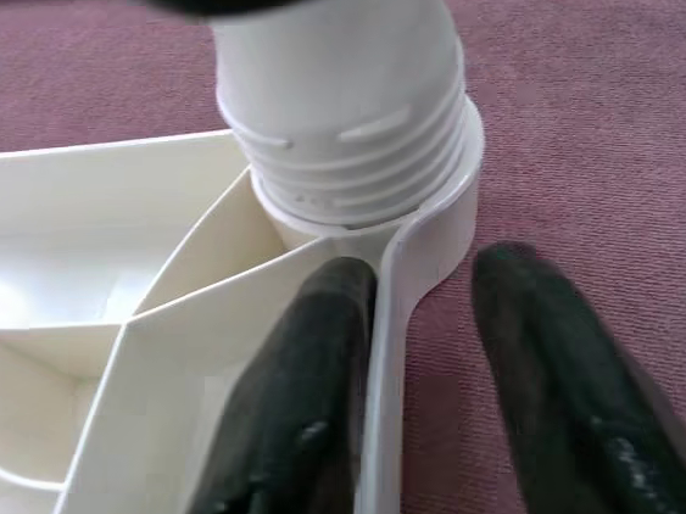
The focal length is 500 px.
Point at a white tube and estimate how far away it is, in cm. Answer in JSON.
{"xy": [344, 102], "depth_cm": 8.4}
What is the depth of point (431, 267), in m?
0.128
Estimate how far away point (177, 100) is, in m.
0.203
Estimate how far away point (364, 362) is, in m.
0.075
